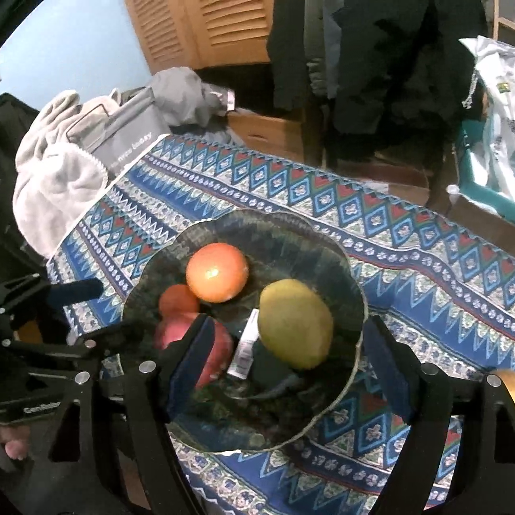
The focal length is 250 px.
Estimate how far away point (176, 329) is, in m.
0.189
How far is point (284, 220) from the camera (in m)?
0.279
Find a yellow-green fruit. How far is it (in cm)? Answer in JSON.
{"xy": [294, 319], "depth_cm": 18.5}
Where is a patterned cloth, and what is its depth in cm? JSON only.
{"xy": [451, 296], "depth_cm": 20.8}
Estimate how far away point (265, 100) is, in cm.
79.3
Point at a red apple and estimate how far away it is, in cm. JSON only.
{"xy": [171, 329], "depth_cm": 18.8}
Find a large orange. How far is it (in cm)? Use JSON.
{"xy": [217, 270], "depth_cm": 23.1}
